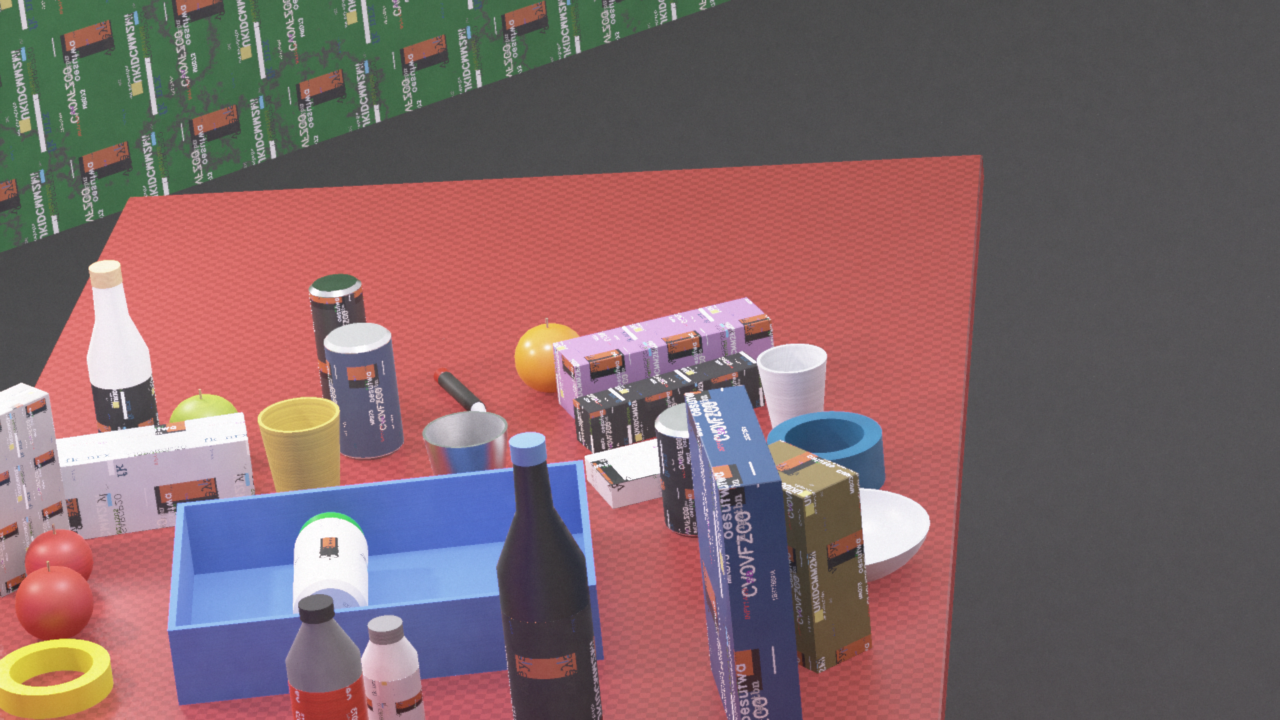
Question: Camera-to-cup at <793, 380> range?
A. 6.70 metres
B. 4.54 metres
C. 3.07 metres
Answer: B

Question: please estimate depth for the bottle at <118, 358>
A. 9.79 metres
B. 4.54 metres
Answer: B

Question: What is the direct line distance between the cup at <793, 380> and the bottle at <118, 358>?
A. 1.11 metres
B. 0.65 metres
Answer: B

Question: Depth reading at the box at <743, 558>?
A. 3.90 metres
B. 6.11 metres
Answer: A

Question: depth of the surface at <78, 352>
A. 3.04 metres
B. 4.93 metres
C. 8.00 metres
Answer: B

Question: Compute the depth of the surface at <133, 517> in camera coordinates.
A. 4.52 metres
B. 0.94 metres
C. 2.07 metres
Answer: A

Question: Depth of the surface at <118, 467> from the viewer?
A. 8.09 metres
B. 4.49 metres
C. 14.55 metres
D. 26.17 metres
Answer: B

Question: Need to know the nearer one: the surface at <327, 710> or the surface at <566, 59>.
A. the surface at <566, 59>
B. the surface at <327, 710>
Answer: B

